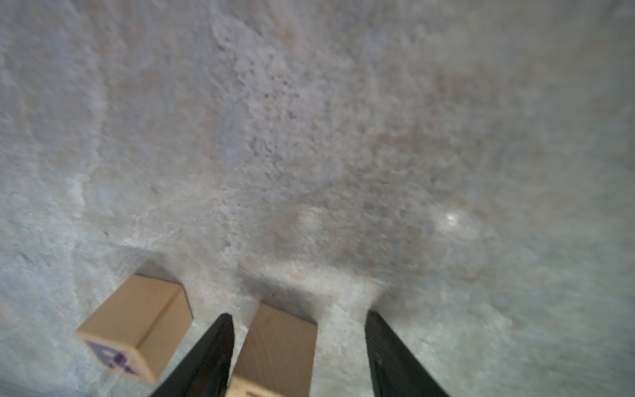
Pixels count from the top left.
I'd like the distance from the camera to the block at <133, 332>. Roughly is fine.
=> 0.09 m
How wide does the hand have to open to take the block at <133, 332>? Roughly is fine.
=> 0.04 m
